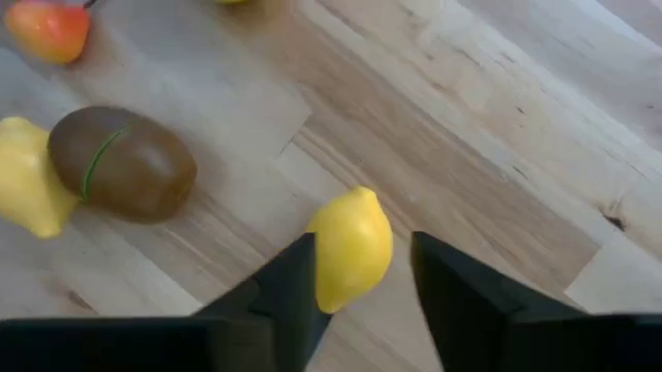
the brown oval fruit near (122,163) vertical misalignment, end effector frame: up: 1.3 cm
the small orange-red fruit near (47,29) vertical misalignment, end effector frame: up: 7.1 cm
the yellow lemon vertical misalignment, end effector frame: down: 2.2 cm
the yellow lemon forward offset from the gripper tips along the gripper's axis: 3.4 cm
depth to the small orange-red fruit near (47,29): 17.2 cm
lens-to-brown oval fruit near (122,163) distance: 14.9 cm
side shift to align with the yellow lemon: left: 0.4 cm
